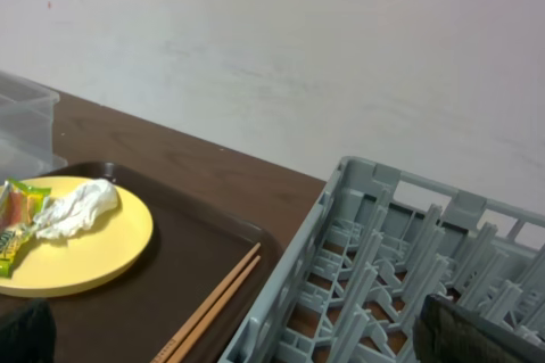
**Tell me the actual length of the white tissue @ <71, 213>. Report lengths in mm. Digits only.**
96

**I'd like the distance from the camera to the plate @ <64, 266>. Report lengths in mm. Digits only.**
333

**How distant is the white tissue @ <71, 213> from the plate @ <64, 266>? Report lengths in mm. Digits only.**
66

**Find the depth of the white tissue @ <71, 213>. Report lengths in mm. Digits only.**
377

